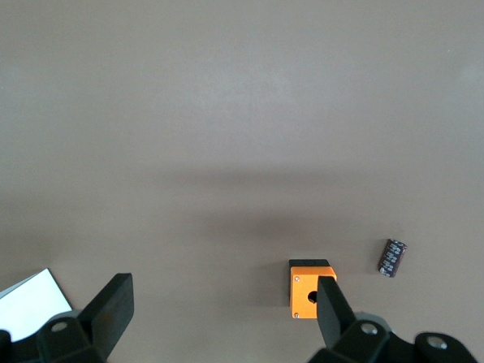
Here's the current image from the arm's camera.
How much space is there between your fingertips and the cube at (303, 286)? 390 millimetres
